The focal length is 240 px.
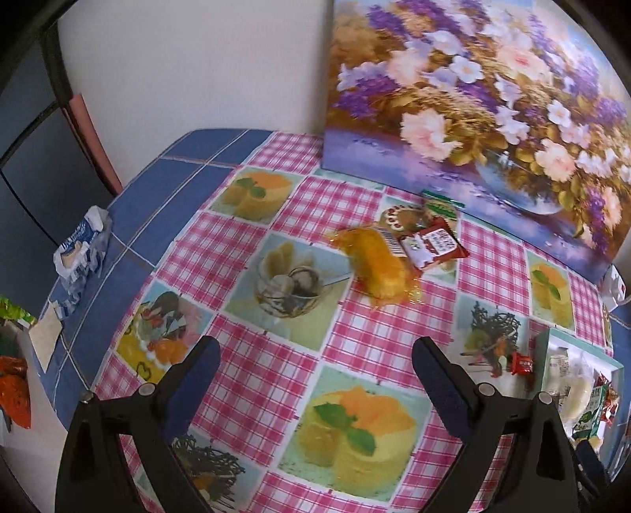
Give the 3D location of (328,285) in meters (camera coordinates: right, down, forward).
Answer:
(0.015, 0.016, 0.267)

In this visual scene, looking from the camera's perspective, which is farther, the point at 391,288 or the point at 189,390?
the point at 391,288

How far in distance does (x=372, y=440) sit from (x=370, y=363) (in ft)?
0.26

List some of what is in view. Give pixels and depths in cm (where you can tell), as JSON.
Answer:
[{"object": "large flower painting", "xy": [493, 115], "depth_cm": 20.1}, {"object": "blue-and-white wrapper", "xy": [81, 253]}, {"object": "red-and-white packet", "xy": [432, 245], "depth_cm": 25.6}, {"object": "yellow-wrapped snack", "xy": [377, 264], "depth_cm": 23.0}]

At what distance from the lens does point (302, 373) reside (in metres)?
0.22

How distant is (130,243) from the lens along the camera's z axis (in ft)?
1.06

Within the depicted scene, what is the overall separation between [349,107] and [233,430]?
0.42 m

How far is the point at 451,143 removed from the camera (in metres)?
0.26

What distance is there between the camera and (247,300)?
262 millimetres

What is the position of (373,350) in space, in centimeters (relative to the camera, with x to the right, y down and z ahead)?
(5.8, 7.9, 22.6)

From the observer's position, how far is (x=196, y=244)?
1.011ft

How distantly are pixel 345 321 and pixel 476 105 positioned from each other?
1.064 ft

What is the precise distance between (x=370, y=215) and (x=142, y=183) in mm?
497

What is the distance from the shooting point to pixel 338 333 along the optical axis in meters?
0.24

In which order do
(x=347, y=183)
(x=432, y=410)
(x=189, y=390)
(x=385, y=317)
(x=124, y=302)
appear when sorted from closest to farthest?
1. (x=189, y=390)
2. (x=432, y=410)
3. (x=385, y=317)
4. (x=124, y=302)
5. (x=347, y=183)

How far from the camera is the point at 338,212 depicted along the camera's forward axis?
0.32 metres

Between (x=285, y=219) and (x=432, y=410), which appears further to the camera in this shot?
(x=285, y=219)

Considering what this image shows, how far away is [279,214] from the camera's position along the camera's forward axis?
32.7 cm
